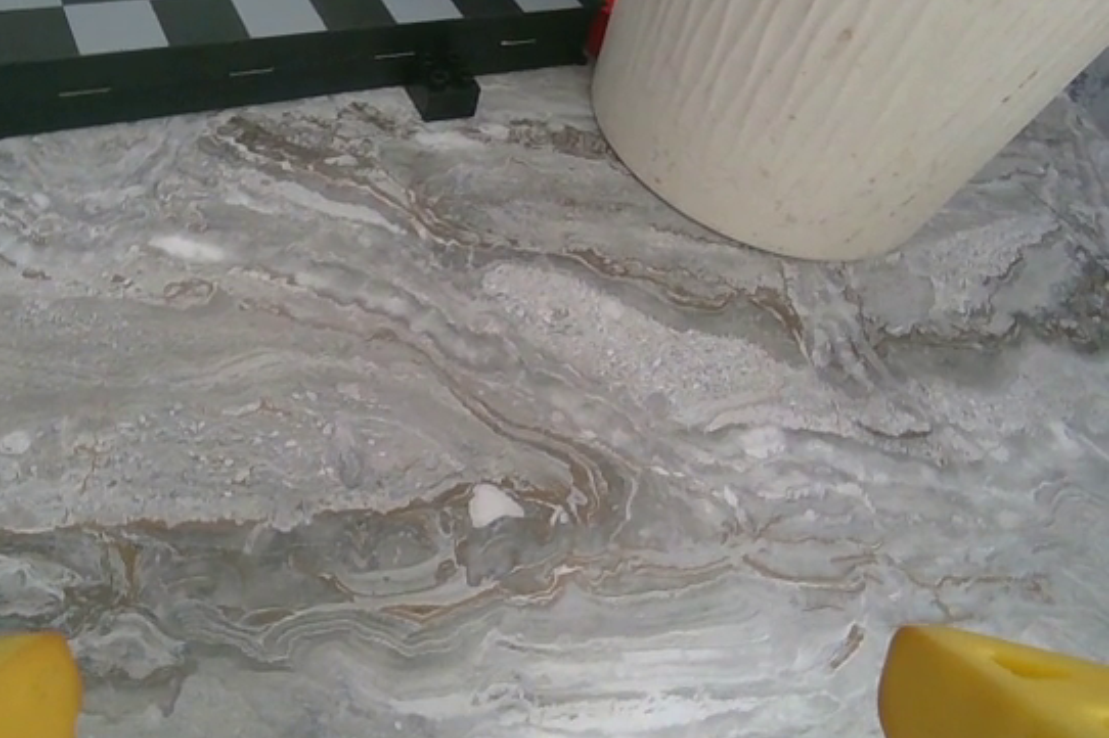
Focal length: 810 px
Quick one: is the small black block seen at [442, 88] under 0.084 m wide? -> Yep
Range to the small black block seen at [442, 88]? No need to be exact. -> 44 cm or so.
